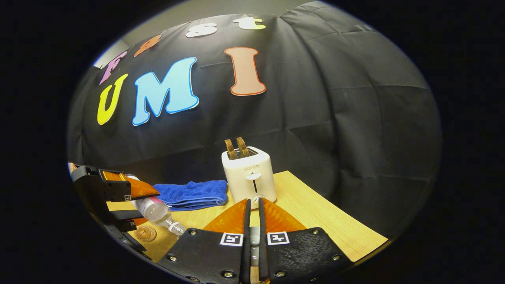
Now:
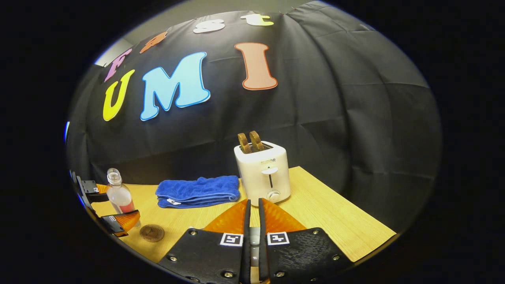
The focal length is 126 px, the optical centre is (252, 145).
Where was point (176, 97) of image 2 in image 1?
[167, 103]
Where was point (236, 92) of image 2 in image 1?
[225, 98]
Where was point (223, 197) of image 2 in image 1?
[211, 200]
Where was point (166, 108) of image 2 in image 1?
[157, 113]
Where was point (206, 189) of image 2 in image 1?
[195, 193]
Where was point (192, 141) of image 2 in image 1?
[181, 146]
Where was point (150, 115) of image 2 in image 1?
[141, 120]
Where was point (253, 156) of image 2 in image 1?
[238, 162]
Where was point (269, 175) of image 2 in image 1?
[253, 180]
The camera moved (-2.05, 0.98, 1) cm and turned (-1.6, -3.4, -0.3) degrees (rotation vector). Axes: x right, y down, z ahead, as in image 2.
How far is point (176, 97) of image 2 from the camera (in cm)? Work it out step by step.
Match in image 1: (167, 103)
Lens distortion: too large to triangulate
Depth by eye ~ 41.5 cm
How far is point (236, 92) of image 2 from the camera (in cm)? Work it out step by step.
Match in image 1: (225, 98)
Lens distortion: too large to triangulate
Depth by eye ~ 46.9 cm
